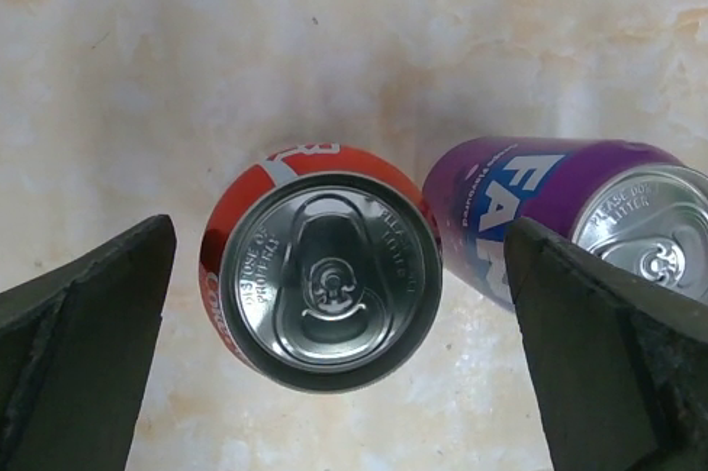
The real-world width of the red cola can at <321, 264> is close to 60 mm.
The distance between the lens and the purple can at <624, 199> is 147 mm.
